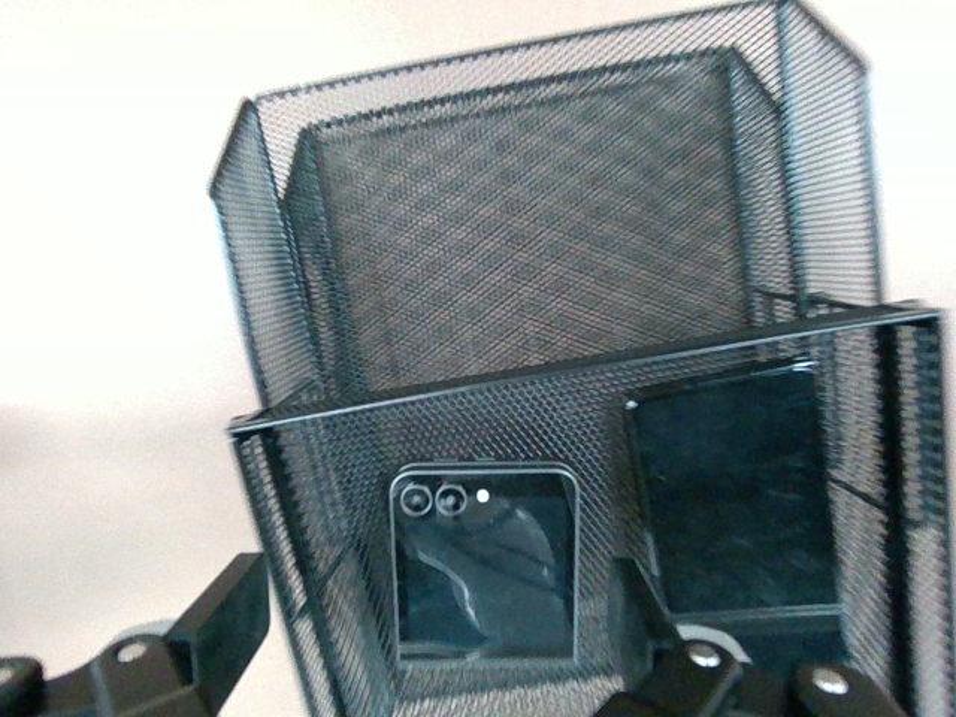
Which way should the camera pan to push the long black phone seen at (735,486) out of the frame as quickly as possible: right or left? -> left
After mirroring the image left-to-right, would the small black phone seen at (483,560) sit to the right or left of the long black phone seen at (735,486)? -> right
